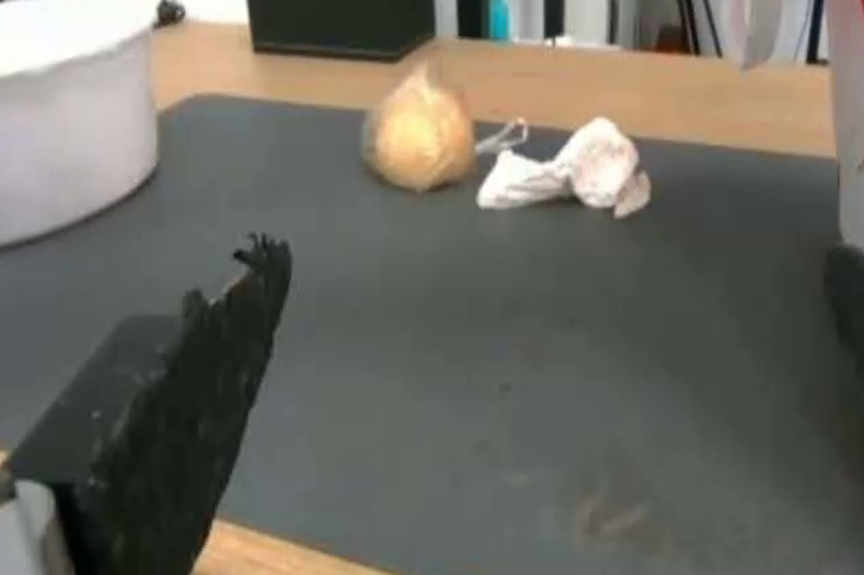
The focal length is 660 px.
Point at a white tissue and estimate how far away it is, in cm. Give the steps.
Position in the image: (599, 167)
Edge pixels: (497, 160), (639, 169)
Size in pixels = √((639 - 497)² + (169 - 160)²) = 142 px
Physical size ≈ 10.1 cm
Depth = focal length · physical size / size in pixels = 660 · 10.1 / 142 = 46.9 cm
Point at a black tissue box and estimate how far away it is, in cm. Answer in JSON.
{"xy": [332, 2], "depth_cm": 77.5}
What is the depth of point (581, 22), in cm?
186.4
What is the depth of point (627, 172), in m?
0.464
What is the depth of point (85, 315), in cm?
38.6
